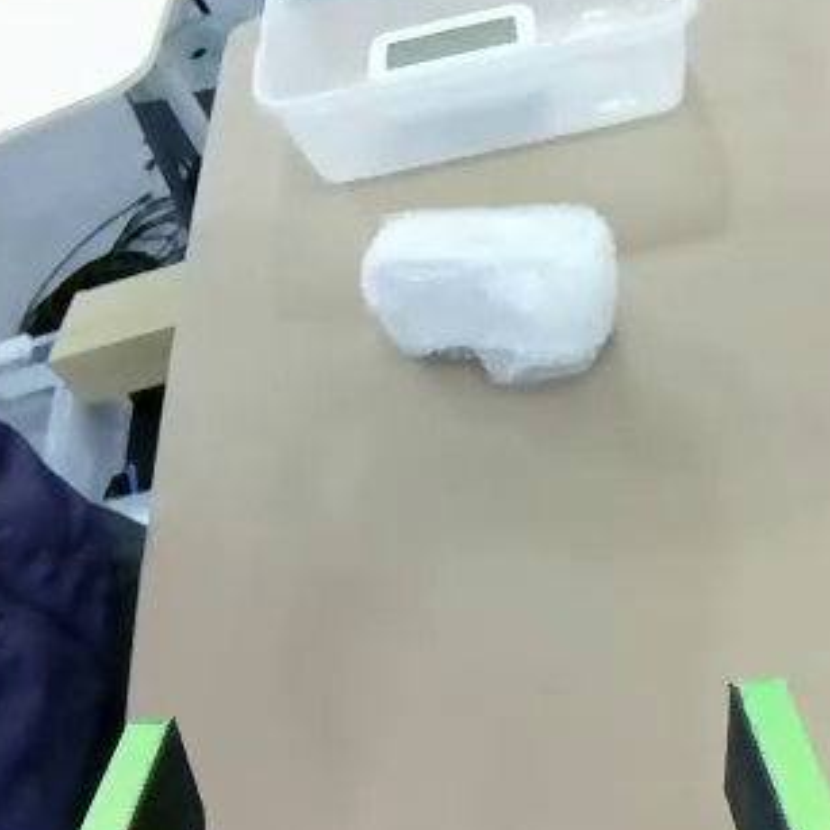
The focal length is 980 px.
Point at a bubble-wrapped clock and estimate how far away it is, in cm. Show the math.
Position in the image: (493, 290)
Edges: (363, 294), (617, 294)
Size in pixels = 617 - 363 = 254 px
Actual size ~ 15.5 cm
Distance from the camera = focal length * actual size / size in pixels = 980 * 15.5 / 254 = 59.8 cm
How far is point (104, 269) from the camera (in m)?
2.142
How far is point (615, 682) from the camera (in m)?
0.497
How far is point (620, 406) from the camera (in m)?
0.584
